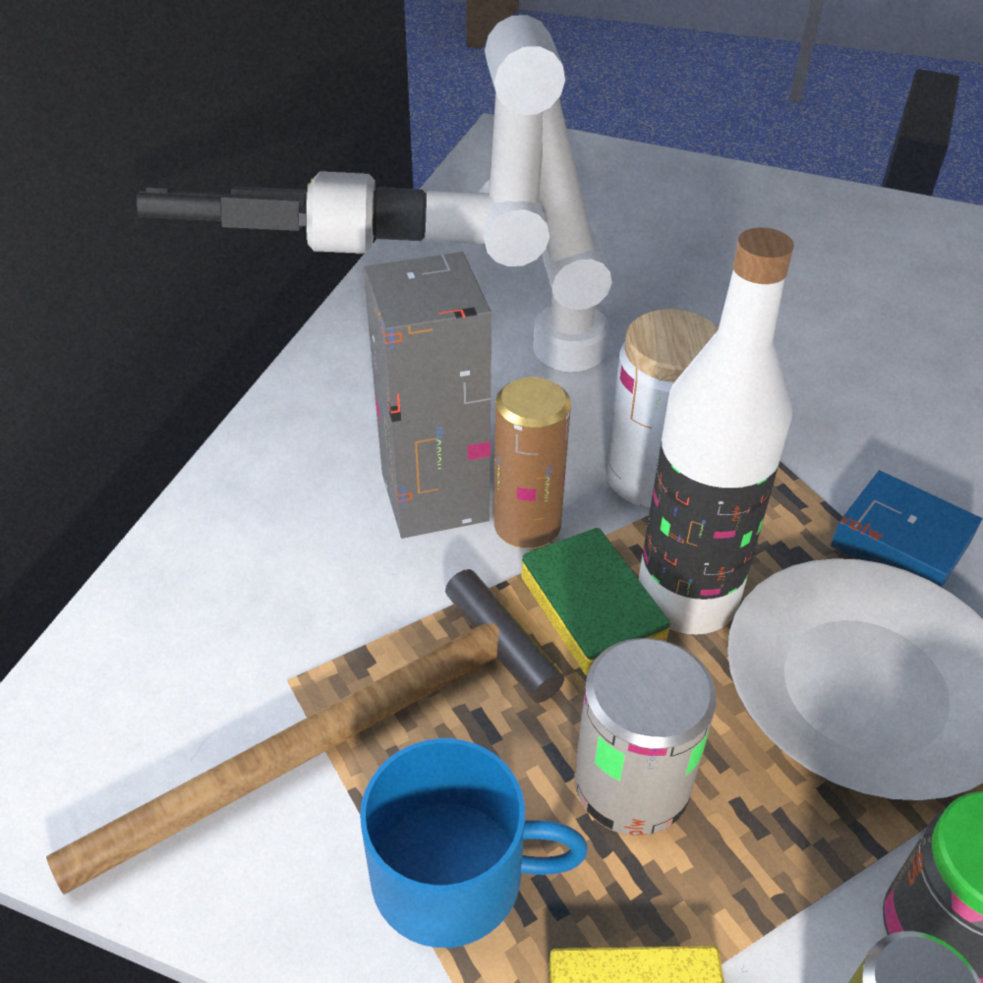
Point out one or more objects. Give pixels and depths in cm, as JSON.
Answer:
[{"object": "hammer", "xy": [318, 733], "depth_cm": 67.7}, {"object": "bottle", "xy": [721, 449], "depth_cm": 63.6}]

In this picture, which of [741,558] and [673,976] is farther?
[741,558]

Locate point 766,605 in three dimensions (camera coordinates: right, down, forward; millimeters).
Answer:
(197, 81, 761)

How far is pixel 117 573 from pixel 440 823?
1.062ft

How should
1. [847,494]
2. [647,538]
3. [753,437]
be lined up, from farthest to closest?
1. [847,494]
2. [647,538]
3. [753,437]

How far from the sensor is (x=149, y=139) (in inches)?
35.42

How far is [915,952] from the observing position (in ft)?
1.56

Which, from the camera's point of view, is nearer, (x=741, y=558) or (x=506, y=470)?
(x=741, y=558)

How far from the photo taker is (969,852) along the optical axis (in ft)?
1.78

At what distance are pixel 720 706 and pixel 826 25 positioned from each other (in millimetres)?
3619

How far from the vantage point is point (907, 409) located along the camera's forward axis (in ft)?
3.09

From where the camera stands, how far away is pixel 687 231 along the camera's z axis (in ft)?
3.75

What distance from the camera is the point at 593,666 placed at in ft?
2.01

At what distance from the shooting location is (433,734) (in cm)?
70.4

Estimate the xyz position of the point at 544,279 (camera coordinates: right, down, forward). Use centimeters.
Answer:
(5.3, -21.5, 107.8)

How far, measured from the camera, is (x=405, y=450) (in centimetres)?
76.3

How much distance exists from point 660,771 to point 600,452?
35.7 centimetres

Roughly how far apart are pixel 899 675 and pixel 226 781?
0.46 meters
